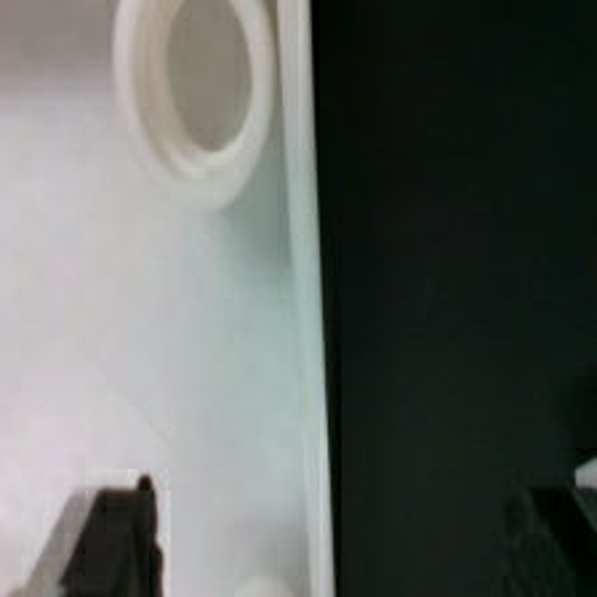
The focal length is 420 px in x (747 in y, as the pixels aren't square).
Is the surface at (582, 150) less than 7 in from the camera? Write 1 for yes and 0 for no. 1
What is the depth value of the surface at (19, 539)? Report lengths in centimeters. 12.9 cm
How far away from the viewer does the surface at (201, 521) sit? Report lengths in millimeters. 126 mm
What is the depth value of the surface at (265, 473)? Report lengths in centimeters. 12.2 cm
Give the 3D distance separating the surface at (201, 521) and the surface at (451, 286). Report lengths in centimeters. 8.2 cm
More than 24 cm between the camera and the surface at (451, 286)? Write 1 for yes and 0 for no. 0
